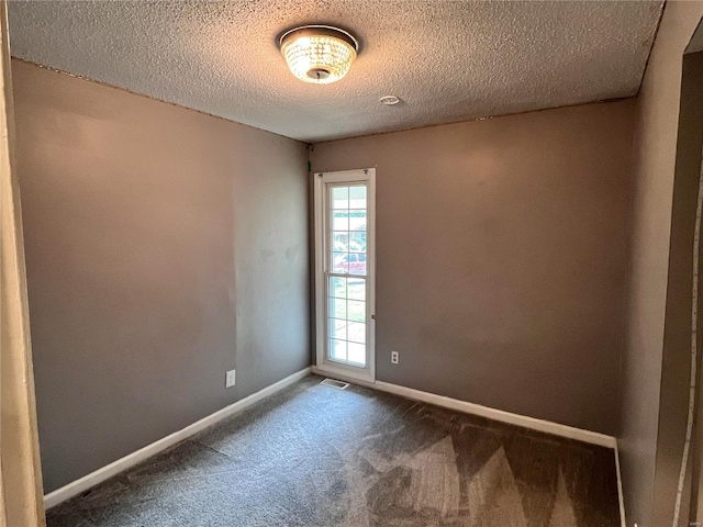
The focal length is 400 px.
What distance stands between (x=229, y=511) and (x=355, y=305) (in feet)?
6.79

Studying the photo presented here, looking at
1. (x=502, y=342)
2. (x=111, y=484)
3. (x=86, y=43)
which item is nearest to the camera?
(x=86, y=43)

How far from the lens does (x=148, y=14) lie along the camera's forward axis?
156 cm

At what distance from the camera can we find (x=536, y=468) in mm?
2516

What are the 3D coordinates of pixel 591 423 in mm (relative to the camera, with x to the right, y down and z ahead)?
(1675, 1116, 2791)

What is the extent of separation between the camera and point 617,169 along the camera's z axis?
8.48ft

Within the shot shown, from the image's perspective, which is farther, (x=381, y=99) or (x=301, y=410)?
(x=301, y=410)

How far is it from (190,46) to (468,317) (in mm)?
2614

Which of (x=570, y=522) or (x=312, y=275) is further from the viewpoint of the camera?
(x=312, y=275)

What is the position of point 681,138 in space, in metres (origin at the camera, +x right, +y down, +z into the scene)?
(0.96, -0.36, 1.16)

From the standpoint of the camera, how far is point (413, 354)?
3.52 metres

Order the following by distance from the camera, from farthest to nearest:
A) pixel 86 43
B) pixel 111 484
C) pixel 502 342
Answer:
1. pixel 502 342
2. pixel 111 484
3. pixel 86 43

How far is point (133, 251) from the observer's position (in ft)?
8.23

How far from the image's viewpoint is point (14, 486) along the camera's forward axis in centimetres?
81

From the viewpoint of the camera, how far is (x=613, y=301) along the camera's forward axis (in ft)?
8.73

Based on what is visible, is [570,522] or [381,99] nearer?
[570,522]

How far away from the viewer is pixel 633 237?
7.40ft

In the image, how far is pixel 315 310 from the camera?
4.06 meters

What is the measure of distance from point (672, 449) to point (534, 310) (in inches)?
70.4

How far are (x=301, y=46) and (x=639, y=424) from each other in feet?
6.92

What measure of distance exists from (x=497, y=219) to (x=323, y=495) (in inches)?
87.5

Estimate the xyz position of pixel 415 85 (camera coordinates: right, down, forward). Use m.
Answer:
(0.37, -1.04, 2.32)

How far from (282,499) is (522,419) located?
1867mm
